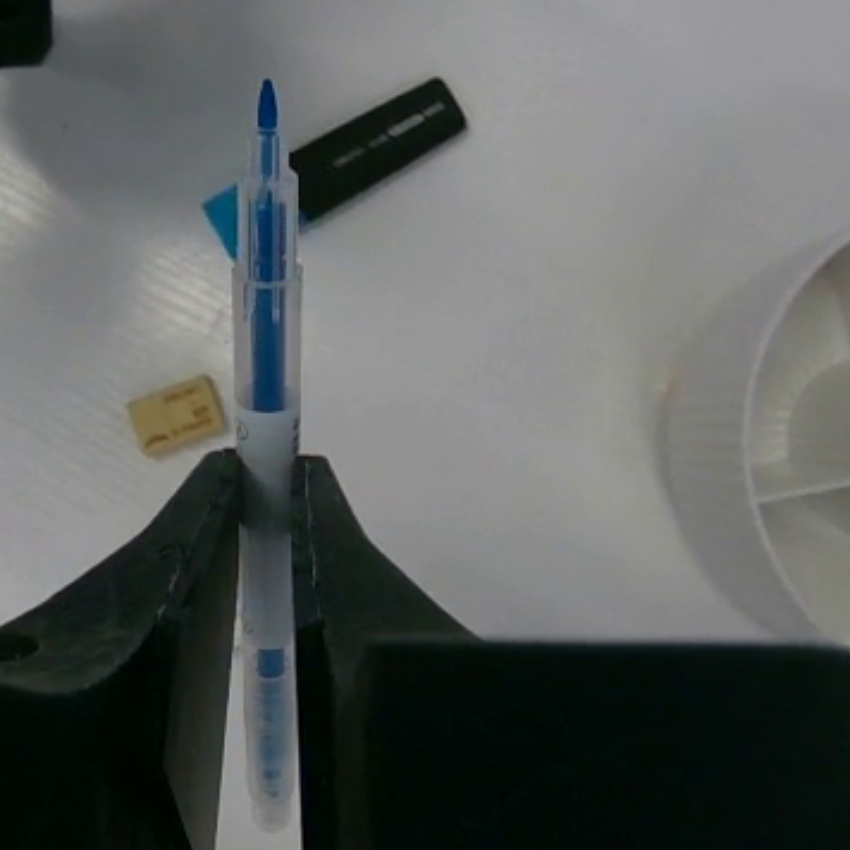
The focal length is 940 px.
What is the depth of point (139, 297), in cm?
36.7
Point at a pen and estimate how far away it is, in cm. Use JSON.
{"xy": [268, 278], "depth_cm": 13.3}
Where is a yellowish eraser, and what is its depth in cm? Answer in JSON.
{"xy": [177, 416], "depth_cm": 35.3}
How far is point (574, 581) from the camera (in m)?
0.350
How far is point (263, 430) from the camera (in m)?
0.139
